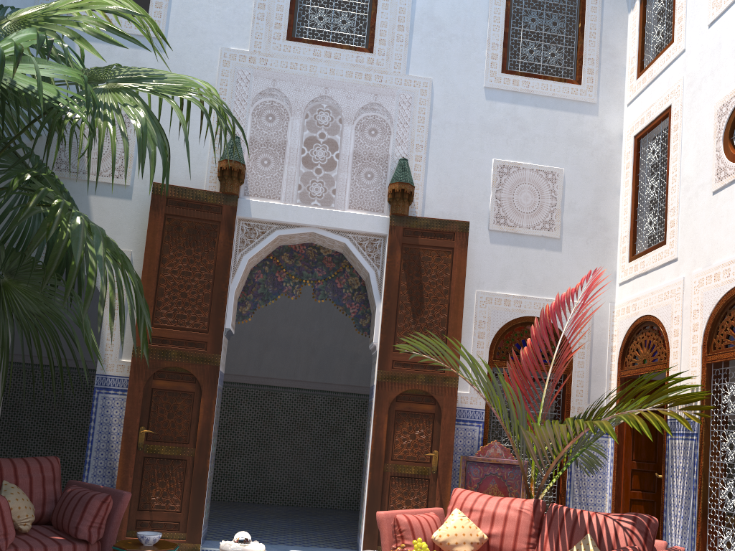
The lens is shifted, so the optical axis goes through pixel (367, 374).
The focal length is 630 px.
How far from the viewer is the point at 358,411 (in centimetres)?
722

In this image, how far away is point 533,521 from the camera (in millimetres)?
3224

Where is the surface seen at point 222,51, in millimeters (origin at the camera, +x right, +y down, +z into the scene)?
(-1052, -2341, 4549)

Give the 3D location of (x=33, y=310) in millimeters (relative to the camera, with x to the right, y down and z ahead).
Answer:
(-2174, -420, 4091)

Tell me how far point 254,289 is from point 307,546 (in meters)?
1.95

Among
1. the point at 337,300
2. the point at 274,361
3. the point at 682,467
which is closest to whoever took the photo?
the point at 682,467

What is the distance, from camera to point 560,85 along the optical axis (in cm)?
484

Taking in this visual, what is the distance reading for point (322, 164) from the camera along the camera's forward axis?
4.56 metres

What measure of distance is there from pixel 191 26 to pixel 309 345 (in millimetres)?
3506

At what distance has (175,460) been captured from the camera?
13.7 ft

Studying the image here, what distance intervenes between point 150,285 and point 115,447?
1.11 meters

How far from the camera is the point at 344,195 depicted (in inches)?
180

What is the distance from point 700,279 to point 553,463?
1.49 meters

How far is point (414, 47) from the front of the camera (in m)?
4.74

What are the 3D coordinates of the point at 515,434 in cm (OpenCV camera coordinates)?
(88, 35, 374)

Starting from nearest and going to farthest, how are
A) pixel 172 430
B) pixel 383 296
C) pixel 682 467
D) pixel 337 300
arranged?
1. pixel 682 467
2. pixel 172 430
3. pixel 383 296
4. pixel 337 300

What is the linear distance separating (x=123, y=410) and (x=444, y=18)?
12.3 ft

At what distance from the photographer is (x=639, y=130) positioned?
463 cm

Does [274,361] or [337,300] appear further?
[274,361]

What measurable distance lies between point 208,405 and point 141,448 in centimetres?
51

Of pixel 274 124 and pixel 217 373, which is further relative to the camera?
pixel 274 124

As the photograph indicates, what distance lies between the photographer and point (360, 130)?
4.62 metres

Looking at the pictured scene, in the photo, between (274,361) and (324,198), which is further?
(274,361)
